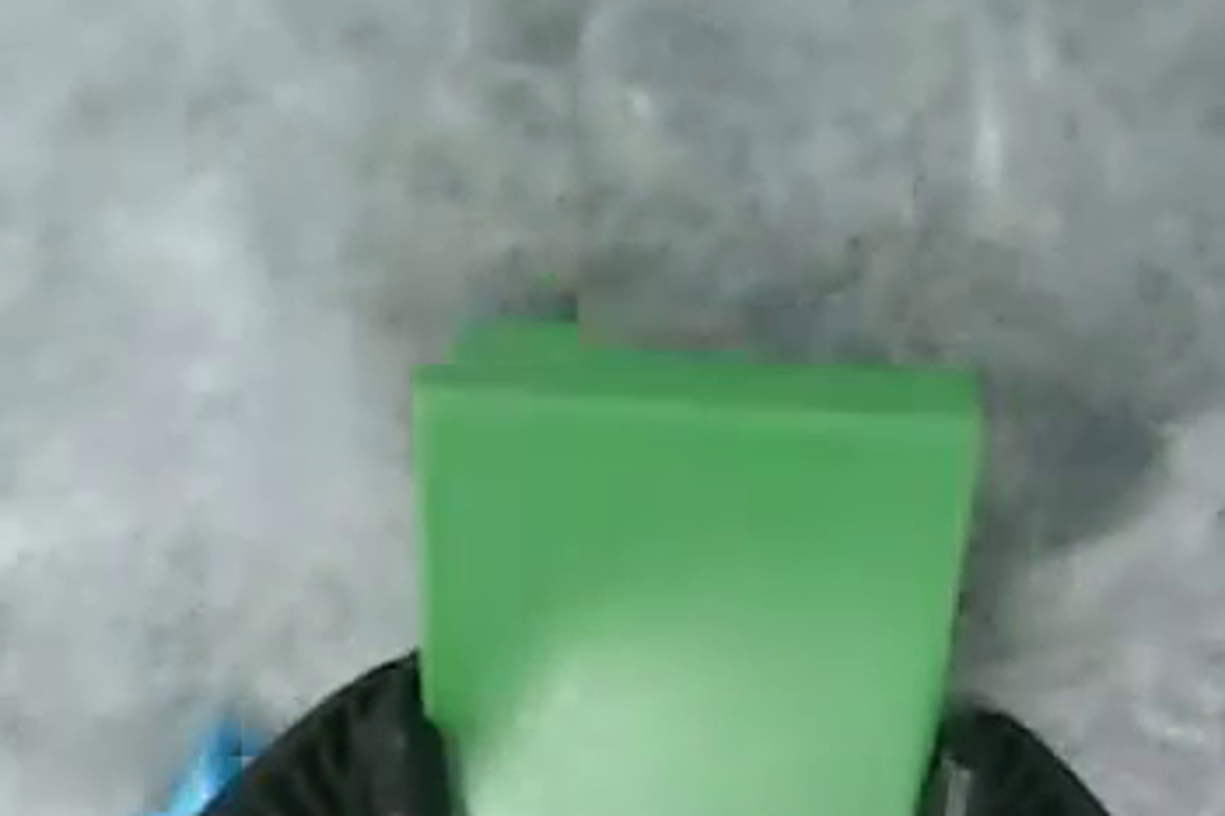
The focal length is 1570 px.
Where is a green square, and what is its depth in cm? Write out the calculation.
Position in the image: (691, 600)
Edges: (420, 571), (957, 613)
Size in pixels = sqrt((957 - 420)^2 + (613 - 571)^2) = 539 px
True size: about 3.8 cm
Depth = focal length * true size / size in pixels = 1570 * 3.8 / 539 = 11.1 cm
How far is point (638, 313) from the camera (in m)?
0.12
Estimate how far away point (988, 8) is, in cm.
10.7
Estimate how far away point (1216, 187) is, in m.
0.11
